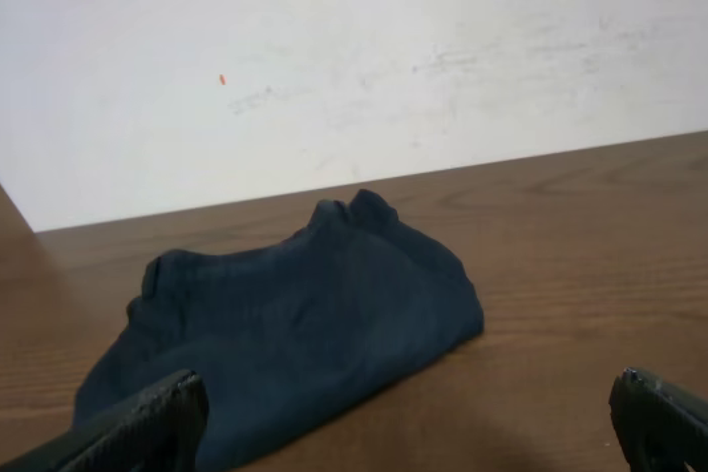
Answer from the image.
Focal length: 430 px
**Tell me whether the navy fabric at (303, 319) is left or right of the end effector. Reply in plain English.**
Left, no doubt.

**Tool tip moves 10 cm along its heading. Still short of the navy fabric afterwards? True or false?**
True

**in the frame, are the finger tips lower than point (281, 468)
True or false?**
False.

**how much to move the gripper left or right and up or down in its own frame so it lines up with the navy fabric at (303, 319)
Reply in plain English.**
Go 7.9 cm to the left and 12.1 cm down.

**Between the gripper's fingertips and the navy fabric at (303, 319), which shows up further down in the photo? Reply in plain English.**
The gripper's fingertips are further down in the photo.

